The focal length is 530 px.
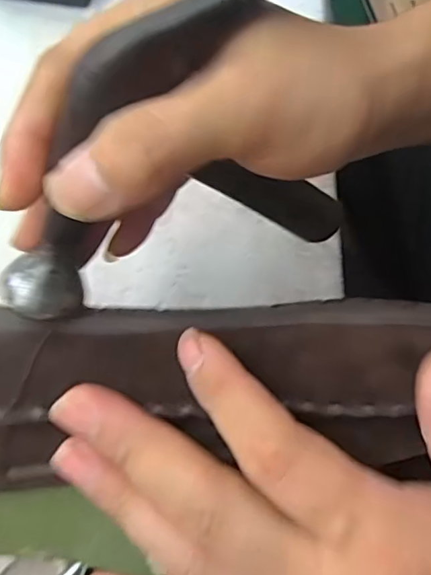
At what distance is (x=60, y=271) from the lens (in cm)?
19.2

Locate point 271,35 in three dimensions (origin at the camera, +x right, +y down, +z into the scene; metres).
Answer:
(0.018, -0.081, 0.156)

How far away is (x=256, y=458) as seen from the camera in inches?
6.60

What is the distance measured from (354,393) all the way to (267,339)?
0.112 feet

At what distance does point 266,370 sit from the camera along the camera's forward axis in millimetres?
192

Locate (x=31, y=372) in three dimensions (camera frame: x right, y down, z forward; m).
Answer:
(-0.062, 0.026, 0.199)

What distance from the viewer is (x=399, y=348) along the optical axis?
0.185 meters

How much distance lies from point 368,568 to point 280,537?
0.084 feet

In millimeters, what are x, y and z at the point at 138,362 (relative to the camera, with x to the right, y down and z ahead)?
(-26, 24, 200)

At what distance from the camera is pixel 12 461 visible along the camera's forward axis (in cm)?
20.7

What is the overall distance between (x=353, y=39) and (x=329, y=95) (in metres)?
0.030

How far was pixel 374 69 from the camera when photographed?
6.58 inches

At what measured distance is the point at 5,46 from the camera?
340 mm

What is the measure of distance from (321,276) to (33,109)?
0.579 feet

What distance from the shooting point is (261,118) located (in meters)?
0.149

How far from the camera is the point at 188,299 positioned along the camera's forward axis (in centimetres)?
28.4
